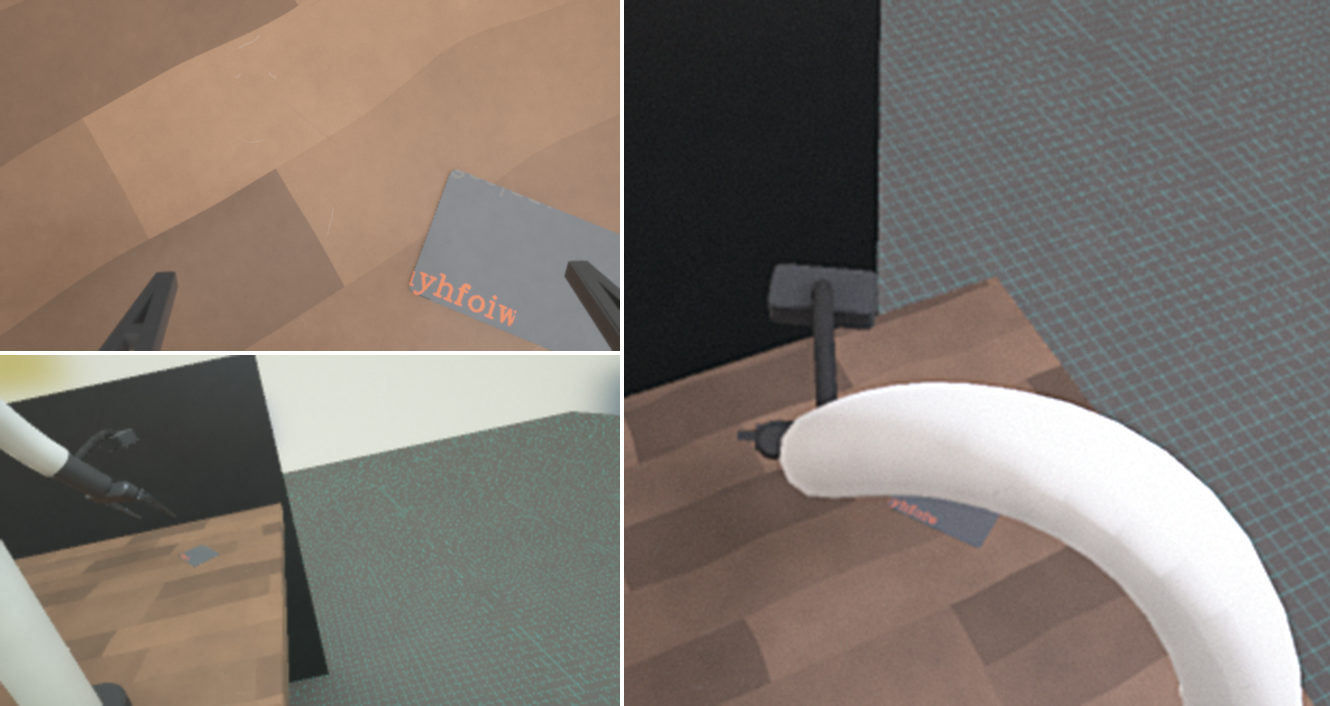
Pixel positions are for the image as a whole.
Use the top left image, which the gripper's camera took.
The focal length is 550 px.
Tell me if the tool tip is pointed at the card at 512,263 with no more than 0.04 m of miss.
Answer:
No
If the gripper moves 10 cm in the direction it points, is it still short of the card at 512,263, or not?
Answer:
No
